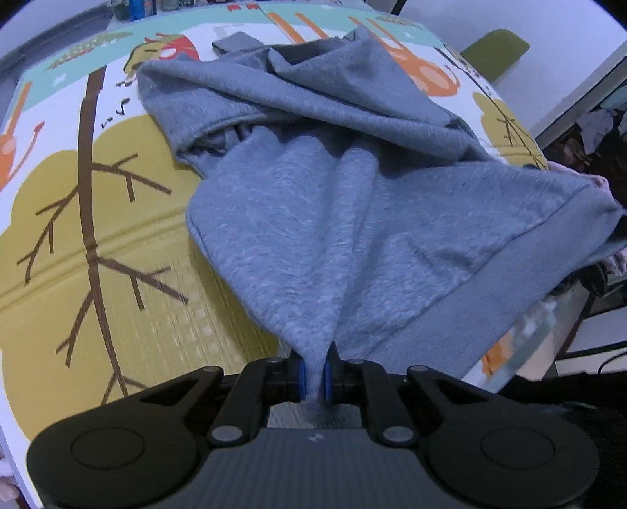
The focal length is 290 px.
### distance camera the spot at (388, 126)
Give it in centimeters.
26.3 centimeters

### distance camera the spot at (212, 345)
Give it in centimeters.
23.0 centimeters

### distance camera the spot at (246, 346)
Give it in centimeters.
23.7 centimeters

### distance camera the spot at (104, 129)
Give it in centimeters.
27.3 centimeters

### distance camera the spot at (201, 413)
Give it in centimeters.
6.6 centimeters

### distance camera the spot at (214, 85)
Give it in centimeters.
26.8 centimeters

